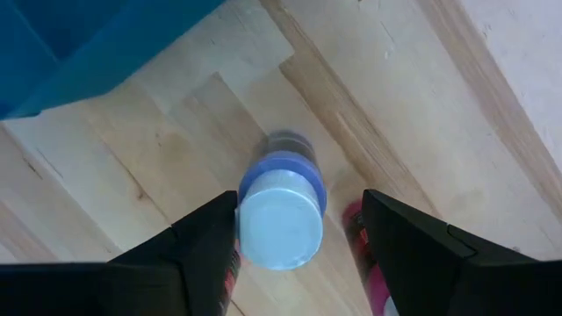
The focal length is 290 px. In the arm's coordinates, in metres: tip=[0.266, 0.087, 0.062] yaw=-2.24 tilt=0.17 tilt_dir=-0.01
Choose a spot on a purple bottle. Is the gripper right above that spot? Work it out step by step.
Purple bottle: at (283, 211)
Spot straight below the gripper: (306, 205)
Gap right in the image ≈ -0.005 m
Gap up in the image ≈ 0.008 m (measured parallel to the ground, though from here the point appears below the landing spot)
Image right, in the arm's axes = (cos(yaw), sin(yaw)) = (cos(-2.24), sin(-2.24)) = (-0.620, -0.784)
Image up, in the arm's axes = (-sin(yaw), cos(yaw)) = (0.784, -0.620)
Move = gap right * image right + gap up * image up = -0.005 * (-0.620, -0.784) + 0.008 * (0.784, -0.620) = (0.009, -0.001) m
New position = tip + move = (0.266, 0.087) + (0.009, -0.001) = (0.275, 0.086) m
Distance to move = sqrt(0.009^2 + (-0.001)^2) = 0.009 m
Lined up (within 0.02 m)? 0.009 < 0.02, so yes
